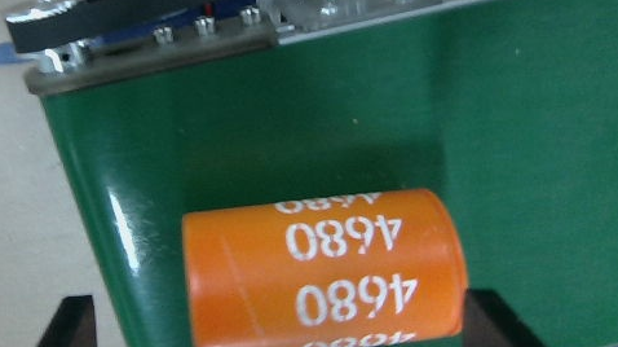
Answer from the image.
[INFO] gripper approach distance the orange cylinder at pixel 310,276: 1.9 cm
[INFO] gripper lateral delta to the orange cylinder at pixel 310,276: 1.2 cm to the right
